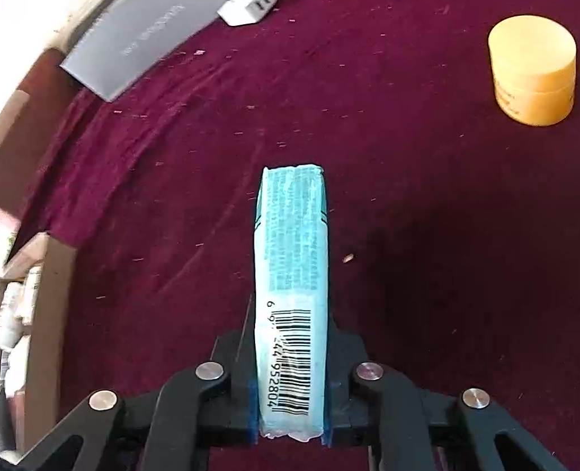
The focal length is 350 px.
How distant is the grey box seen at x=169, y=17 from the light-blue tissue pack seen at x=293, y=276, in meters?

Close to 0.384 m.

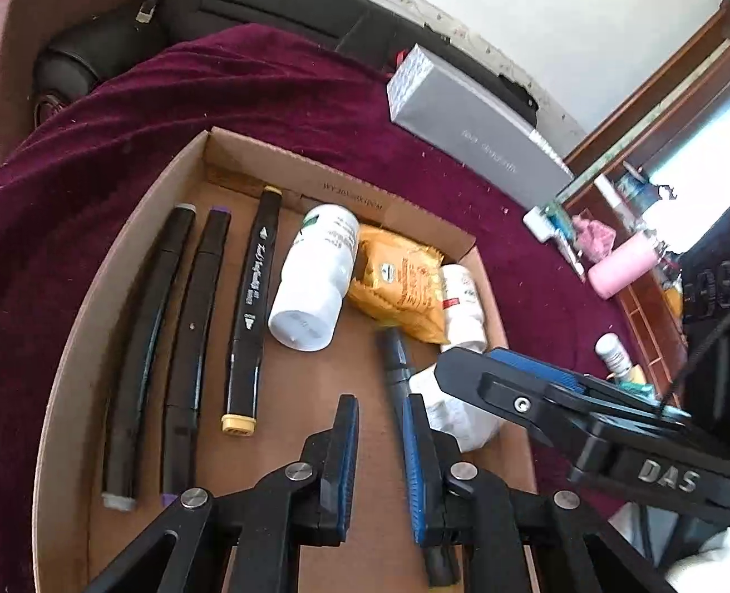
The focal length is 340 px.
How distant is point x=200, y=436 from the dark grey marker seen at x=396, y=371, in meters?

Close to 0.100 m.

